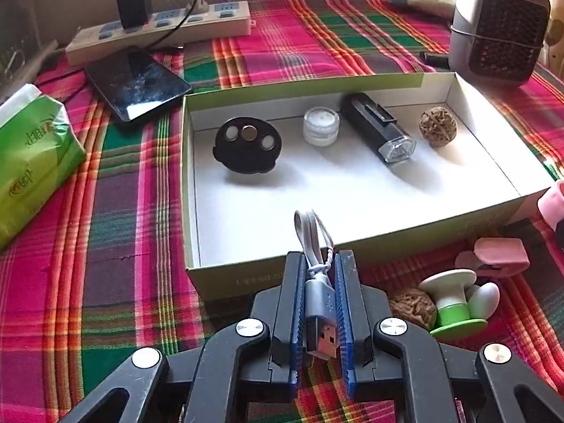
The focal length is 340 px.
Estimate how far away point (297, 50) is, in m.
0.371
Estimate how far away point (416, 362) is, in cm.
6.4
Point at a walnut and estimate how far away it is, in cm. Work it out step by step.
Pixel: (438, 128)
Opposite edges: (430, 109), (447, 144)
Apparent size = √((447 - 430)² + (144 - 109)²) = 39 px
Actual size ≈ 3.1 cm
Distance from the camera = focal length × actual size / apparent size = 340 × 3.1 / 39 = 27.0 cm
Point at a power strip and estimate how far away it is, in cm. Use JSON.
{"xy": [225, 19], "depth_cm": 37.4}
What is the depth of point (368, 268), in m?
0.187
